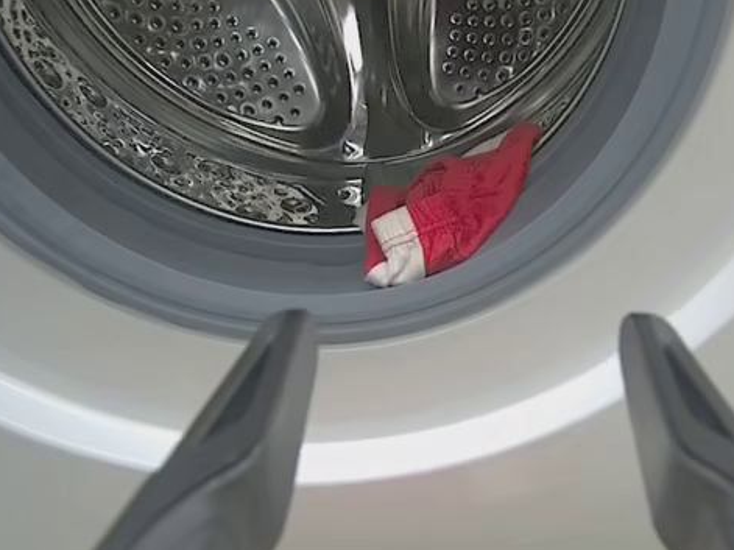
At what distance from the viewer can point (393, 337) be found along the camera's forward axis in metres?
0.370

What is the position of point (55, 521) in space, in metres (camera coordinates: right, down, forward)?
(-0.152, 0.122, 0.405)

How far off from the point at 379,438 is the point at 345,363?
5.6 cm

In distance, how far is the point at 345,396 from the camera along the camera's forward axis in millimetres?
392

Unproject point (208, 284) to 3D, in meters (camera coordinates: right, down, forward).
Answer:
(-0.070, 0.004, 0.362)

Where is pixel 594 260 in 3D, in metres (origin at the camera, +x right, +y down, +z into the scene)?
(0.105, -0.007, 0.342)

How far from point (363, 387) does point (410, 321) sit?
0.155ft

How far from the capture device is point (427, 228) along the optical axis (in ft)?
1.158

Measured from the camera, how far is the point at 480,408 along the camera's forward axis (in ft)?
1.311

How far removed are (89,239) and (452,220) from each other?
157 millimetres

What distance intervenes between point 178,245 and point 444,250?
4.78 inches

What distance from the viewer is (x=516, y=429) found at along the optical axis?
1.284 feet

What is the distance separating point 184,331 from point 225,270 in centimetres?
3.4

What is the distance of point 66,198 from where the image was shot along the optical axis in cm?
34.2

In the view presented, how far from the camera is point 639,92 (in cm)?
29.4

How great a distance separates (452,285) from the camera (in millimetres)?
359

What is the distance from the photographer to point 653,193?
1.059 ft
